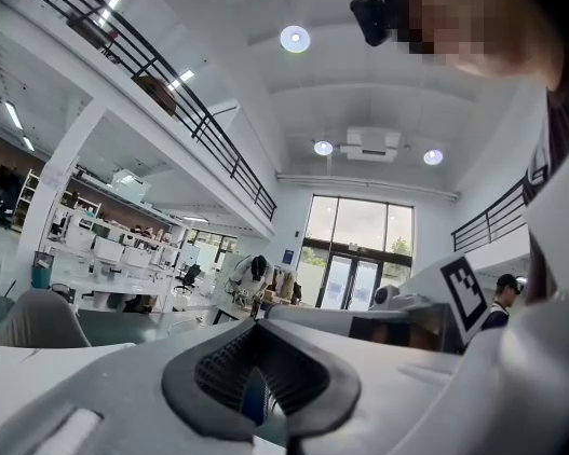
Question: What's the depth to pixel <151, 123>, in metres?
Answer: 1.55 m

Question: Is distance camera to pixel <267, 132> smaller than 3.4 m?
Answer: no

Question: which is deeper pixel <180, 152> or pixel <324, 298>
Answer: pixel <324, 298>

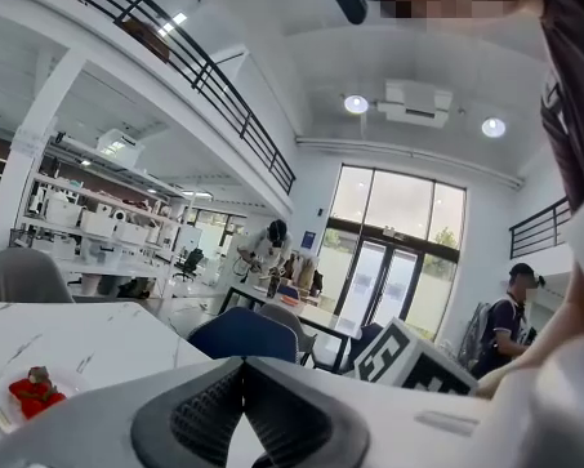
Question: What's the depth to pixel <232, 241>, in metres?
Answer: 5.62 m

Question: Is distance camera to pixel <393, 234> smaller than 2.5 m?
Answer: no

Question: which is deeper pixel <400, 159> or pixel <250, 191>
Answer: pixel <400, 159>

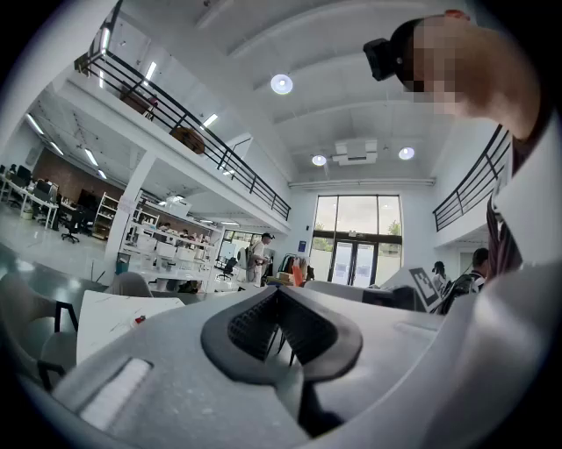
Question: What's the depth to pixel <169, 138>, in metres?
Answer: 1.77 m

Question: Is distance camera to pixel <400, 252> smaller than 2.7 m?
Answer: no

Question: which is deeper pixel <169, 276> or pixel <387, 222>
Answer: pixel <387, 222>

